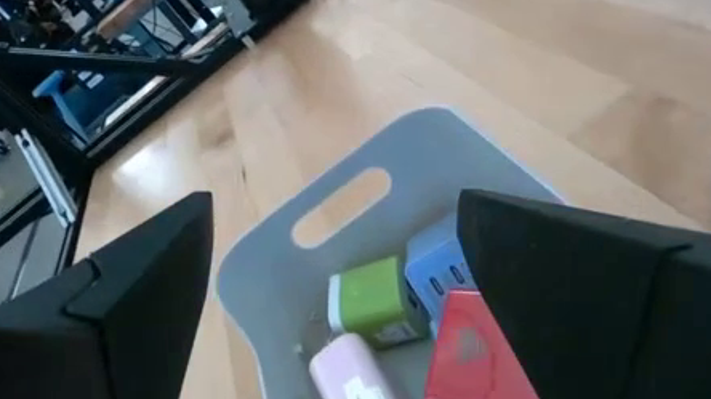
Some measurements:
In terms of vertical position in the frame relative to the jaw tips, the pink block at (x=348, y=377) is further down.
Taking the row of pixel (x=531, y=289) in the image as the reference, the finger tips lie above it.
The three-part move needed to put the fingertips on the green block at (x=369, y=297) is 24 mm right, 104 mm down and 103 mm forward.
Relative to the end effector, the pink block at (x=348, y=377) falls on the right.
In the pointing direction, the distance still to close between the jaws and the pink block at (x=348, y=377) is 63 mm.
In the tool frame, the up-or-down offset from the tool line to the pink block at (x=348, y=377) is 111 mm down.
